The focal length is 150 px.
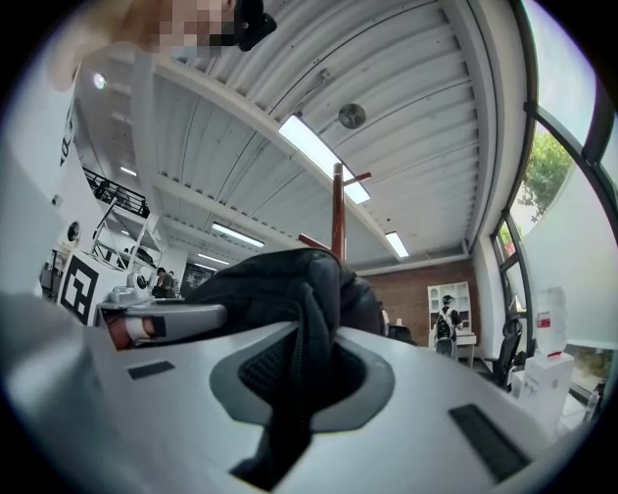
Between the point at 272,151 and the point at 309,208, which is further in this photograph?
the point at 309,208

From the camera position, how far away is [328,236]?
11.475 feet

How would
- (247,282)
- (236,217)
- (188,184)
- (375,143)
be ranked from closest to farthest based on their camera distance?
(247,282)
(375,143)
(188,184)
(236,217)

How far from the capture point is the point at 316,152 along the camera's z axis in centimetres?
122.8

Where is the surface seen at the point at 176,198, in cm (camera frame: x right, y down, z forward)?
(-288.6, -107.0, 251.7)

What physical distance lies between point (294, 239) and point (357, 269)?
2252 mm

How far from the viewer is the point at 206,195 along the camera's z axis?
2.465 metres

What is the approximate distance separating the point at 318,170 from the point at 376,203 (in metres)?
1.212

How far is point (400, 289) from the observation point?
3672mm

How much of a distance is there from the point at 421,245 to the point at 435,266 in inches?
27.47

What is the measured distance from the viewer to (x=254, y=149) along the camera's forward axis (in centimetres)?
160.4

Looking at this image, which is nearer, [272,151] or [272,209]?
[272,151]

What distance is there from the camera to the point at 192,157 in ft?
5.389

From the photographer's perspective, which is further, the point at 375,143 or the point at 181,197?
the point at 181,197

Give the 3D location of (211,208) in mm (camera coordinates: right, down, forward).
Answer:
(-1946, -775, 2586)

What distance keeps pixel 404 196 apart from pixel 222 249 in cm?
501.9

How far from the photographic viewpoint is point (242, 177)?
2053 mm

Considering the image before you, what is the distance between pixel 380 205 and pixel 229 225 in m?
3.213

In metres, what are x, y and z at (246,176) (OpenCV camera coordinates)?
(-0.952, -1.068, 2.035)

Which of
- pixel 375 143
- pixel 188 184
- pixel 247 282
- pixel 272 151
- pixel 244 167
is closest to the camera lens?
pixel 247 282

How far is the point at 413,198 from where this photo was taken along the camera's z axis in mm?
1988

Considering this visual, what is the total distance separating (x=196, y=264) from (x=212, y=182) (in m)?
3.933

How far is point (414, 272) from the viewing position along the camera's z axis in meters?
3.526
